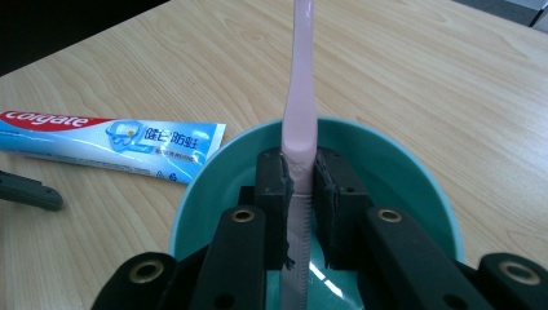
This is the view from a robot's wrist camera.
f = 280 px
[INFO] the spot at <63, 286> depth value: 7.2 inches
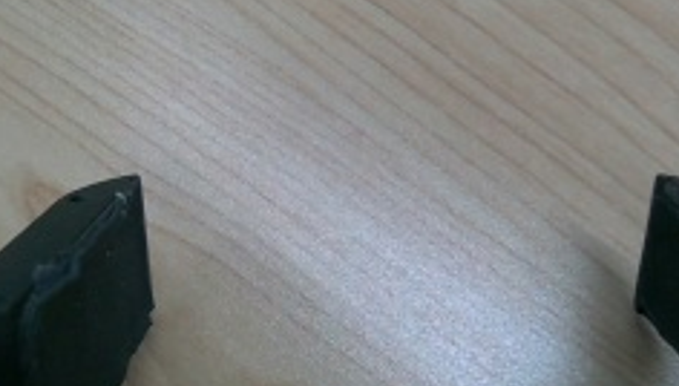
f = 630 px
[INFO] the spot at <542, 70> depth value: 5.0 inches
